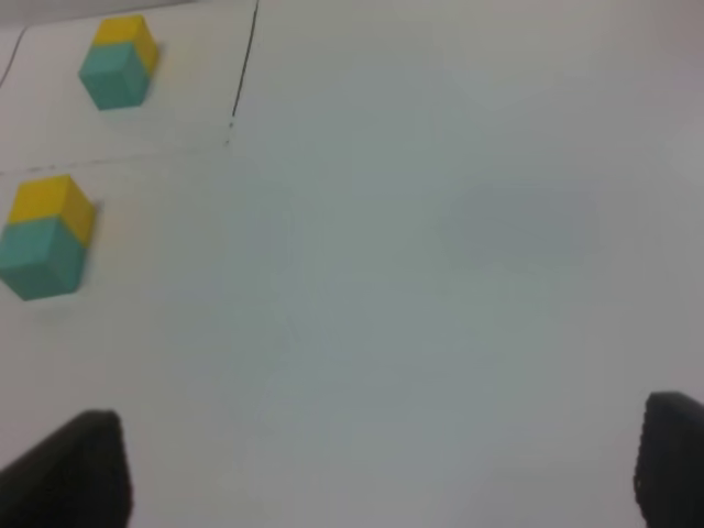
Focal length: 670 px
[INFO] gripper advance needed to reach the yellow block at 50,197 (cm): 36.9
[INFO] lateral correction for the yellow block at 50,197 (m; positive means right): -0.208
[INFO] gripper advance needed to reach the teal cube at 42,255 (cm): 32.3
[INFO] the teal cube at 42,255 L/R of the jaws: left
